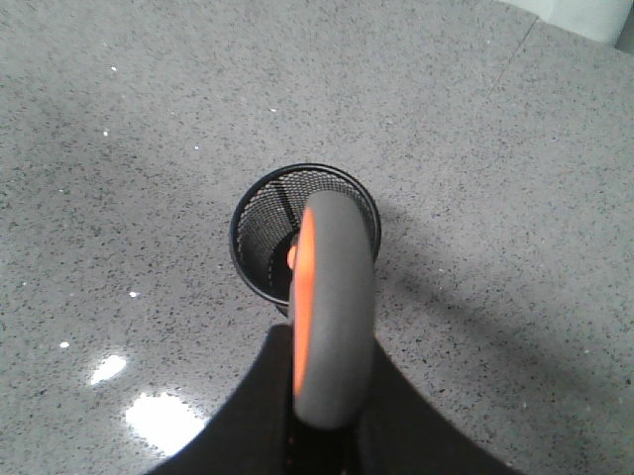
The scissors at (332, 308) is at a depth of 7 centimetres.
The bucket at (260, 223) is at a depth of 32 centimetres.
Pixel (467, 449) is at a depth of 7 centimetres.
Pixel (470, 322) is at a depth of 35 centimetres.
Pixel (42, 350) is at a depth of 37 centimetres.
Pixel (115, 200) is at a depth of 41 centimetres.
